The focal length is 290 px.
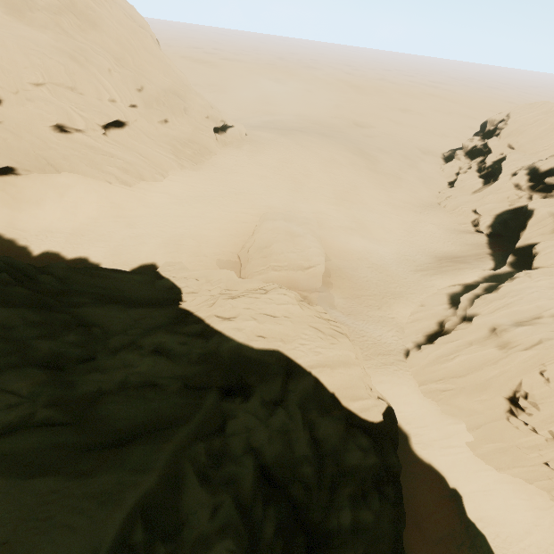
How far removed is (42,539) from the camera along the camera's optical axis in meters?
6.85

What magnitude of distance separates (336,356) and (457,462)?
655 inches

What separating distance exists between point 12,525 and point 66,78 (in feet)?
123

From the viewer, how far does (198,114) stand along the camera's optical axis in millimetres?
39405

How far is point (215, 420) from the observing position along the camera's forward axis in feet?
35.0

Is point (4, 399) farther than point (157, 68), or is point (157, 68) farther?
point (157, 68)

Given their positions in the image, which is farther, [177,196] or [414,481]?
[177,196]

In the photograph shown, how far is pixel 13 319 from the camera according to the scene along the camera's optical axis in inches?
454

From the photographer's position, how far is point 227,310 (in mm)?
13956

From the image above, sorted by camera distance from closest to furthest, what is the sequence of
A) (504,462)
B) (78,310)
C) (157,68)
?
(78,310) < (504,462) < (157,68)

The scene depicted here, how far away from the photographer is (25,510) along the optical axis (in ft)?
23.9

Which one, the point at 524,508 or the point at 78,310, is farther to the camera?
the point at 524,508

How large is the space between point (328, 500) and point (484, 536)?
17285 mm

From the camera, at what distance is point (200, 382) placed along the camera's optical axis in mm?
11853

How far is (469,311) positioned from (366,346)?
9950mm

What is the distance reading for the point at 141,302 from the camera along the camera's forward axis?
1622 cm

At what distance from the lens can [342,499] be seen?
11.2 metres

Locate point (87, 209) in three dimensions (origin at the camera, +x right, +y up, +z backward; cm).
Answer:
(-2056, 738, -3070)

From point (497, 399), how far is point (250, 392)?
68.2 feet

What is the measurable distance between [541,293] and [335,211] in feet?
74.2

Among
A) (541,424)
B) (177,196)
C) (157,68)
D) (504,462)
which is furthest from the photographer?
(157,68)

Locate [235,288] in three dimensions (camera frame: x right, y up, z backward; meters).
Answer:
(-2.69, -0.73, -18.21)

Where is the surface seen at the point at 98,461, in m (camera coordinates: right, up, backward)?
(-5.29, -5.47, -8.45)
